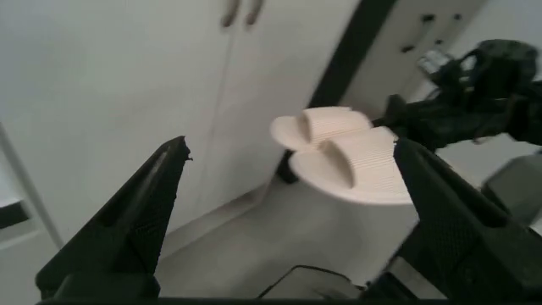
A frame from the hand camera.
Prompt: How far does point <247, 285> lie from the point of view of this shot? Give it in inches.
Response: 23.0 inches

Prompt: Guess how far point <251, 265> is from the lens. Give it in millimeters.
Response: 613 millimeters

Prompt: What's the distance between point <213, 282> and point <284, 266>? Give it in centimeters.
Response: 16.6 centimeters

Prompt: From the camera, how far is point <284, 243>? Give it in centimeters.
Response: 67.6 centimeters

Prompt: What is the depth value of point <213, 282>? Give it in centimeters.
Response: 56.2 centimeters

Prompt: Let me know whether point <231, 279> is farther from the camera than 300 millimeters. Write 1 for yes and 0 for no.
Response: 1

